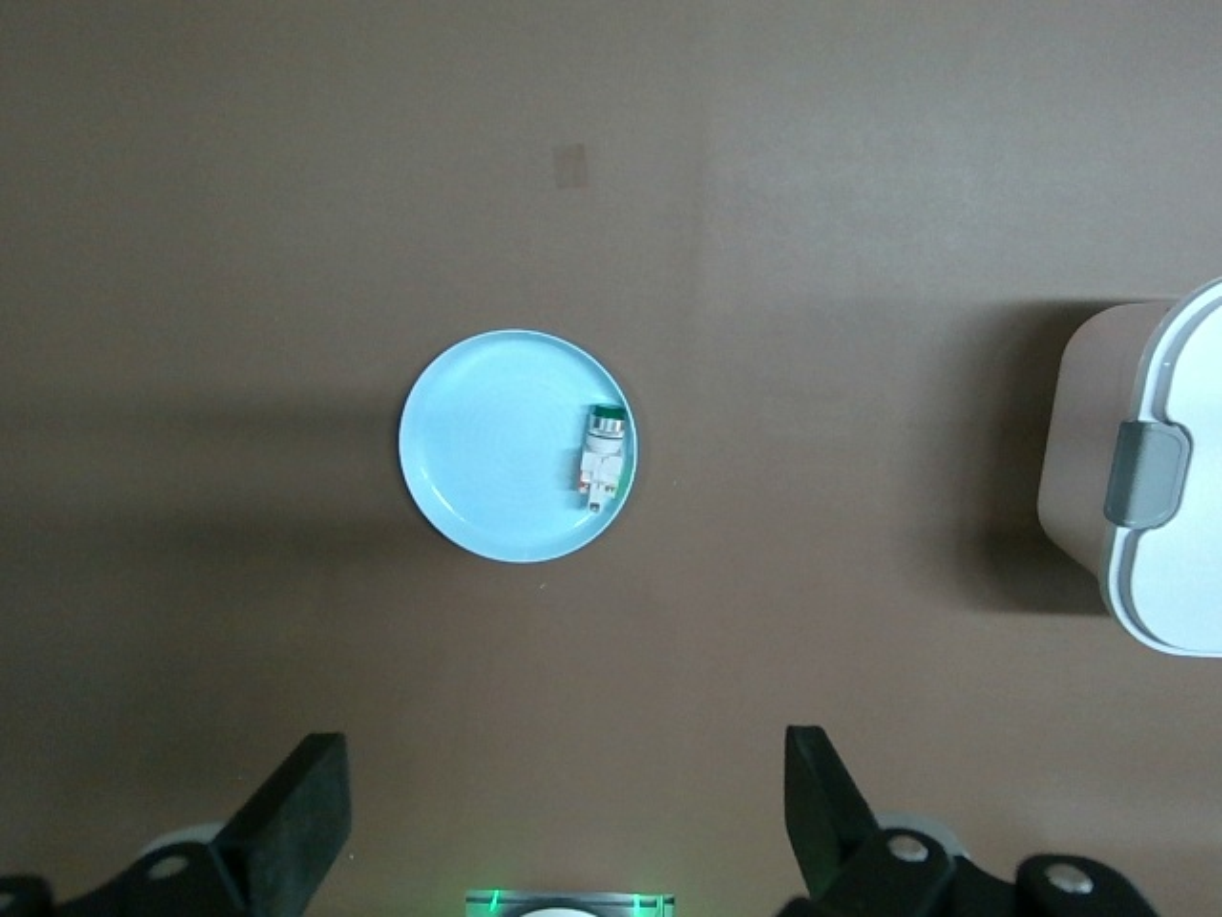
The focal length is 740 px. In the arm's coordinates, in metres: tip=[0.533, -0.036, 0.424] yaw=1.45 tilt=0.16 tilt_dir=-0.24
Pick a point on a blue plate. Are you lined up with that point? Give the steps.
Blue plate: pixel (493, 411)
Going straight down, the gripper lands at: (613, 415)
Error right in the image ≈ -0.095 m
Error up in the image ≈ 0.001 m
Image right, in the arm's axes = (cos(yaw), sin(yaw)) = (cos(1.45), sin(1.45)) = (0.121, 0.993)
Image up, in the arm's axes = (-sin(yaw), cos(yaw)) = (-0.993, 0.121)
Move = error right × image right + error up × image up = -0.095 × (0.121, 0.993) + 0.001 × (-0.993, 0.121) = (-0.012, -0.094) m
New position = tip + move = (0.533, -0.036) + (-0.012, -0.094) = (0.521, -0.130) m
Length of the move = √((-0.012)² + (-0.094)²) = 0.095 m
Lined up (within 0.02 m)? 0.095 ≥ 0.02, so no
